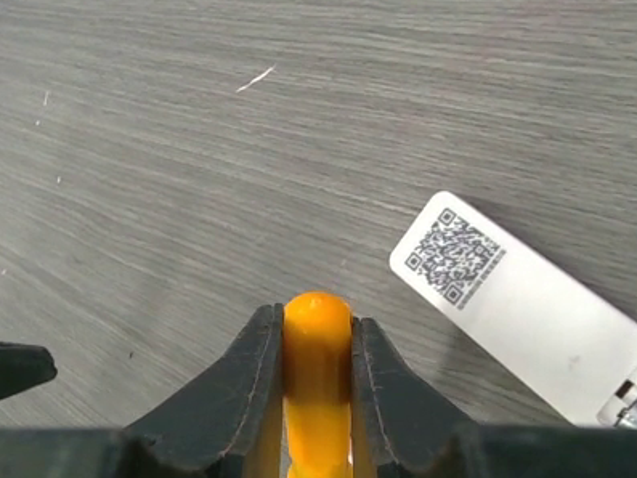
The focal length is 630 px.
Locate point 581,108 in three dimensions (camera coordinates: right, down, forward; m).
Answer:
(0.094, -0.047, 0.223)

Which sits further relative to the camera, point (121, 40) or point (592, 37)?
point (121, 40)

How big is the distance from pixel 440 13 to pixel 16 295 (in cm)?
30.3

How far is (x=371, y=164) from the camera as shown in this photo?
268mm

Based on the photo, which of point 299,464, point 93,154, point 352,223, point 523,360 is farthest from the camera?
point 93,154

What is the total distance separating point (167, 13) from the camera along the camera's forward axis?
36.8 cm

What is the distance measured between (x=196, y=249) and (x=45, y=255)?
0.419 feet

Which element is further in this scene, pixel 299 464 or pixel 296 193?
pixel 296 193

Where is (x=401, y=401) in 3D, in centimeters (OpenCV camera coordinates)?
(1.2, 2.3, 8.9)

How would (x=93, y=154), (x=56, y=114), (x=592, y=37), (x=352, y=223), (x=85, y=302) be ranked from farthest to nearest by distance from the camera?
(x=56, y=114) → (x=93, y=154) → (x=85, y=302) → (x=352, y=223) → (x=592, y=37)

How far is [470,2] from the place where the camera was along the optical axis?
257mm

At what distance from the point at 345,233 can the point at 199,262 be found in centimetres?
8.4

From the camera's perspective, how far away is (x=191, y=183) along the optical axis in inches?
12.87

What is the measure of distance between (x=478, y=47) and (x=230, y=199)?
5.31 inches

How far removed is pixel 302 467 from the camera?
16.1cm

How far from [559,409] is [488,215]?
7.7cm

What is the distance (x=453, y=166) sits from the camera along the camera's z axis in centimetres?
24.6

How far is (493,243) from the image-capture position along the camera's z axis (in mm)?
209

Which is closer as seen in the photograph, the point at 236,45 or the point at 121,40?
the point at 236,45

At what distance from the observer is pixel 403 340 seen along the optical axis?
0.24 meters

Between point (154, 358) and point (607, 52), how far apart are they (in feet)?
0.80

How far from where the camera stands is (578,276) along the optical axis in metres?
0.21

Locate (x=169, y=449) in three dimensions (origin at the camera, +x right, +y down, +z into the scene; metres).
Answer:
(-0.017, 0.024, 0.070)
